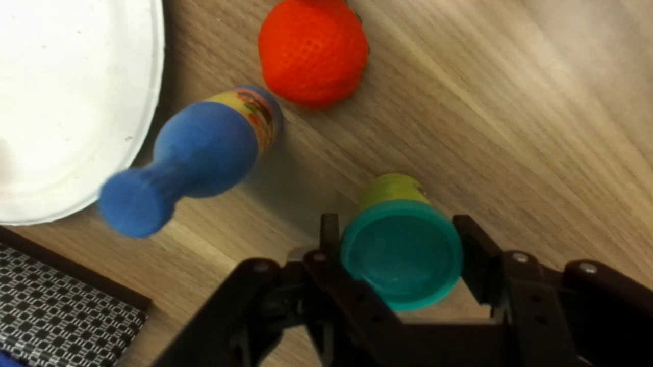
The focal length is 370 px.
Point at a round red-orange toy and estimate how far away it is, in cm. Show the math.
Location: (313, 53)
Opposite edges: (258, 54), (368, 54)
Size in the image = 368 - 258 = 110 px
Physical size ≈ 4.3 cm
Distance = focal length × physical size / size in the image = 370 × 4.3 / 110 = 14.5 cm
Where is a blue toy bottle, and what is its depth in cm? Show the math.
Location: (203, 147)
Opposite edges: (165, 123), (213, 195)
Size in the image = √((213 - 165)² + (195 - 123)²) = 87 px
Physical size ≈ 2.8 cm
Distance = focal length × physical size / size in the image = 370 × 2.8 / 87 = 11.9 cm
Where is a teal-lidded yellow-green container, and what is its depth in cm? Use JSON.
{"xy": [402, 255], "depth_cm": 15.8}
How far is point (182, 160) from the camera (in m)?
0.109
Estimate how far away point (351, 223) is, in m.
0.152
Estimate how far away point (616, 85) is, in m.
0.174
